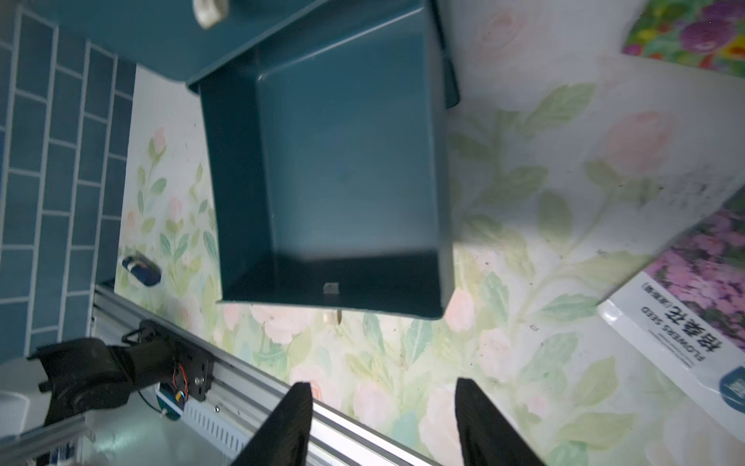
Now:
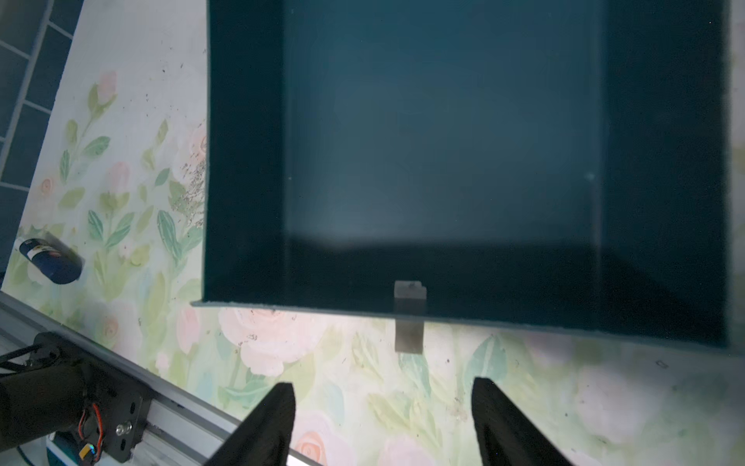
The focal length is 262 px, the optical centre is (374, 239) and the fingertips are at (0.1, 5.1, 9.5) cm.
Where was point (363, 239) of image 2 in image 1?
[320, 253]
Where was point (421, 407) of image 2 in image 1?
[379, 361]
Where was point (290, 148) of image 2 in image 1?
[271, 198]
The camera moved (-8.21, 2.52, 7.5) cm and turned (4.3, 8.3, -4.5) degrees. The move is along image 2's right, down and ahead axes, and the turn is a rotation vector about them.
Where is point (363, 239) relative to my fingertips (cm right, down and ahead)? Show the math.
In image 1: (320, 253)
Lens distortion: small
Corrected for the turn = (320, 253) rotated by (-4.3, -8.3, 4.5) degrees = (277, 268)
Parallax in x = 277 - 363 = -86 px
Pixels from centre = 277 - 374 = -97 px
Depth = (focal length × move right - pixels from centre × move ahead) / parallax = (262 × (-8.21) - (-97) × 7.5) / (-86) = (-2151.02 - (-727.5)) / (-86) = -1423.52 / (-86) = 16.6 cm
Right of the camera = (x - centre x) × depth / focal length = (363 - 374) × 16.6 / 262 = -0.7 cm
Down from the camera = (y - centre y) × depth / focal length = (239 - 239) × 16.6 / 262 = 0.0 cm
Offset = (right, down, depth) - fingertips = (-0.7, 0.0, 16.6) - (0.1, 5.1, 9.5) = (-0.8, -5.1, 7.1) cm
Would the fingertips close on that exact spot? no
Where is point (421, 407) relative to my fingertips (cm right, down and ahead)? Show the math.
In image 1: (379, 361)
Lens distortion: small
Corrected for the turn = (379, 361) rotated by (-4.3, -8.3, 4.5) degrees = (329, 386)
Parallax in x = 329 - 421 = -92 px
Pixels from centre = 329 - 374 = -45 px
Depth = (focal length × move right - pixels from centre × move ahead) / parallax = (262 × (-8.21) - (-45) × 7.5) / (-92) = (-2151.02 - (-337.5)) / (-92) = -1813.52 / (-92) = 19.7 cm
Right of the camera ≈ 3.5 cm
Down from the camera ≈ 11.7 cm
Offset = (right, down, depth) - fingertips = (3.5, 11.7, 19.7) - (0.1, 5.1, 9.5) = (3.4, 6.6, 10.2) cm
Would the fingertips close on that exact spot? no
